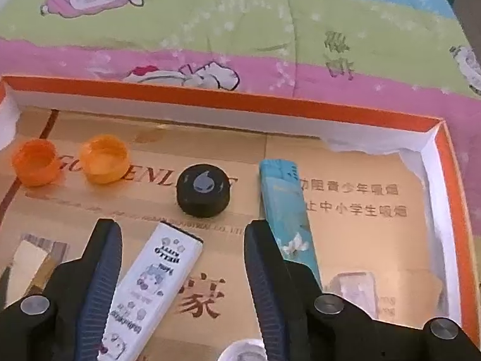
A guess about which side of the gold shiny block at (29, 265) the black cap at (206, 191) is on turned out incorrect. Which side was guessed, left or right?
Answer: left
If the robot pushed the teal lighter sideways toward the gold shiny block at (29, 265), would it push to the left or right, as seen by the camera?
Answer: left
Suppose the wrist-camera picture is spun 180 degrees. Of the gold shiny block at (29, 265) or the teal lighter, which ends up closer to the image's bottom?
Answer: the teal lighter
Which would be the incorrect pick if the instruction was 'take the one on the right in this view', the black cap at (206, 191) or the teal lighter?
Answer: the black cap
